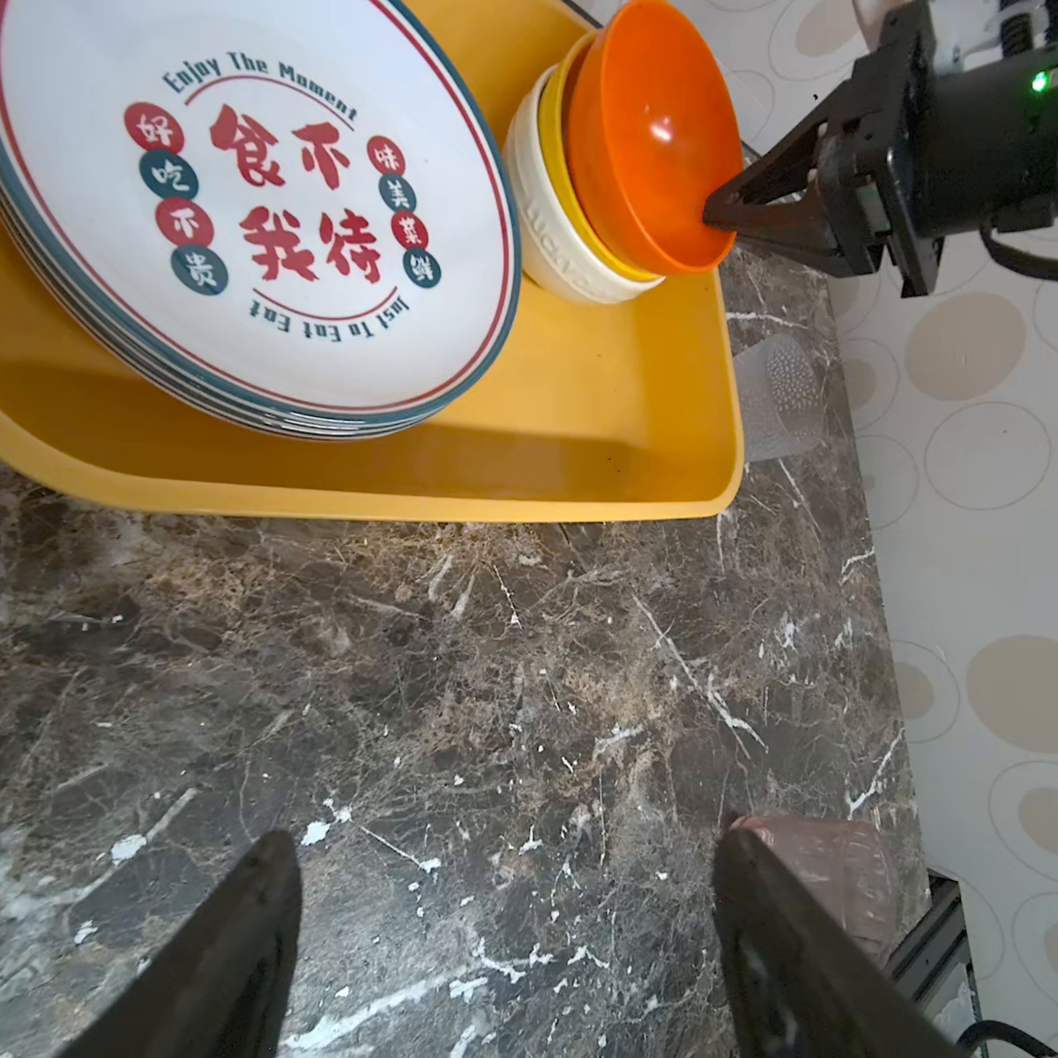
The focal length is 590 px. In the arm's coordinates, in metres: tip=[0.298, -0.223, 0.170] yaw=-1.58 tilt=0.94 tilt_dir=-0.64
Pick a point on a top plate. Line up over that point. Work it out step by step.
Top plate: pixel (245, 163)
Going straight down, the gripper lands at: (219, 770)
Offset right in the image ≈ -0.022 m (as if seen from straight overhead; perspective puts the point's pixel right of the landing spot)
Offset up in the image ≈ 0.210 m
Image right, in the arm's axes = (cos(yaw), sin(yaw)) = (cos(-1.58), sin(-1.58)) = (-0.009, -1.000)
Image up, in the arm's axes = (-sin(yaw), cos(yaw)) = (1.000, -0.009)
Move = offset right × image right + offset up × image up = -0.022 × (-0.009, -1.000) + 0.210 × (1.000, -0.009) = (0.210, 0.020) m
Target = tip + move = (0.298, -0.223) + (0.210, 0.020) = (0.508, -0.203) m
Length of the move = √(0.210² + 0.020²) = 0.211 m
Already lined up (within 0.02 m)? 0.211 ≥ 0.02, so no
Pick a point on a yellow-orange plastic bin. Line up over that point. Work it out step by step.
Yellow-orange plastic bin: pixel (598, 428)
Going straight down, the gripper lands at: (219, 770)
Offset right in the image ≈ 0.201 m
Offset up in the image ≈ 0.175 m
Image right, in the arm's axes = (cos(yaw), sin(yaw)) = (cos(-1.58), sin(-1.58)) = (-0.009, -1.000)
Image up, in the arm's axes = (-sin(yaw), cos(yaw)) = (1.000, -0.009)
Move = offset right × image right + offset up × image up = 0.201 × (-0.009, -1.000) + 0.175 × (1.000, -0.009) = (0.173, -0.203) m
Target = tip + move = (0.298, -0.223) + (0.173, -0.203) = (0.471, -0.426) m
Length of the move = √(0.173² + (-0.203)²) = 0.267 m
Already lined up (within 0.02 m)? 0.267 ≥ 0.02, so no
